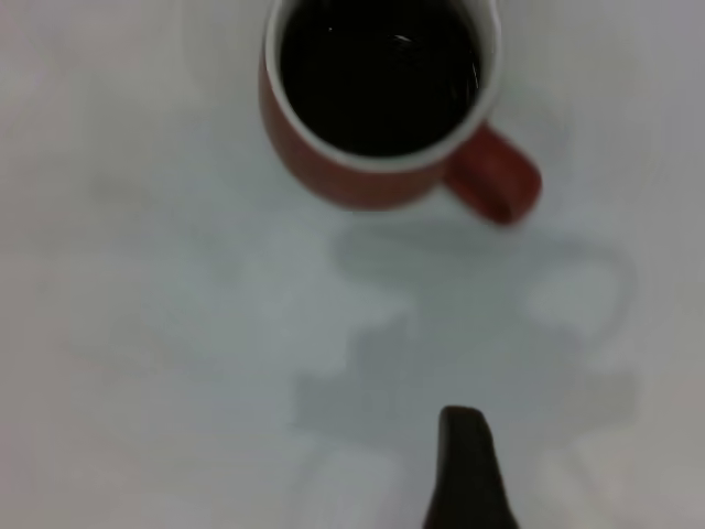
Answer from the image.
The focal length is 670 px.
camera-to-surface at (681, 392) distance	32.6 cm.
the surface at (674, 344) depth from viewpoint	32.7 cm.
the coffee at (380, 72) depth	31.6 cm.
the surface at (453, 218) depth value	32.1 cm.
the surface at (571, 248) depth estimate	32.4 cm.
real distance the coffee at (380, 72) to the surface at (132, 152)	12.1 cm.
